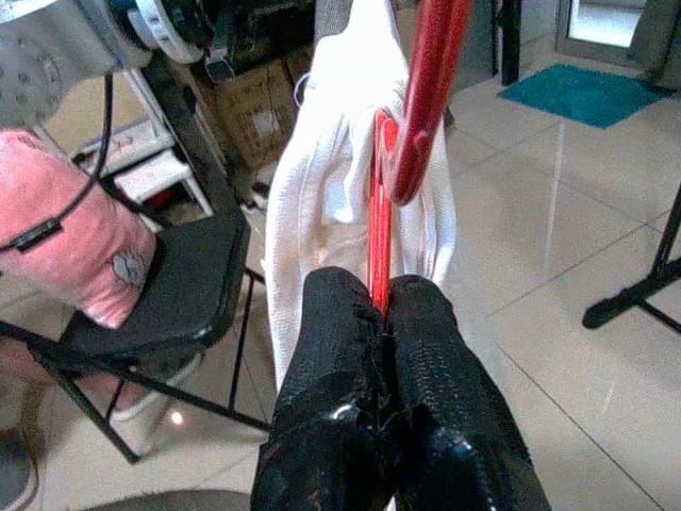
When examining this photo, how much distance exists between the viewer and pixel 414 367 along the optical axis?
0.207 ft

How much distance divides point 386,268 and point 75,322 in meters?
1.008

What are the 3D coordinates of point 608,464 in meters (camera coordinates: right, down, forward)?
(0.473, 0.380, 0.759)

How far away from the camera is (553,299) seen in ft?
3.324

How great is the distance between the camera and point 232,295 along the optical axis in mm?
853

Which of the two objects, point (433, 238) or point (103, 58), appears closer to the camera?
point (433, 238)

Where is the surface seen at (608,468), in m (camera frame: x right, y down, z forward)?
(0.471, 0.386, 0.755)

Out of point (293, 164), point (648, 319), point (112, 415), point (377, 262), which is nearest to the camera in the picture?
point (377, 262)

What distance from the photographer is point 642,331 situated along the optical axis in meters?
0.907

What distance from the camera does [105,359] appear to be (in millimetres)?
819

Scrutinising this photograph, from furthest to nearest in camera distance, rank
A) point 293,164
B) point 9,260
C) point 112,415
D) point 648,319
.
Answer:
point 112,415 > point 648,319 > point 9,260 > point 293,164

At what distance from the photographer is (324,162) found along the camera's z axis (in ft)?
0.376

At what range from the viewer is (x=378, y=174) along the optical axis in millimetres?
105

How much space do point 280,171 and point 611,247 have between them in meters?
1.201

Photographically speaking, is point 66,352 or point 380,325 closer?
point 380,325

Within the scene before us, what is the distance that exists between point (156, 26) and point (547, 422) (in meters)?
0.907

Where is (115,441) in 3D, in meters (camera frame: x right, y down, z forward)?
(-0.530, 0.451, 1.010)

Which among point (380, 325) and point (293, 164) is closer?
point (380, 325)

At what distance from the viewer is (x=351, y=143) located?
10.9cm

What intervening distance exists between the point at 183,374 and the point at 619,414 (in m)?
1.054

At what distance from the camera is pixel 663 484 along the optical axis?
723mm

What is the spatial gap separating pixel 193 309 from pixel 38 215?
30.1 cm

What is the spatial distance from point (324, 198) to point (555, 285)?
3.515 ft
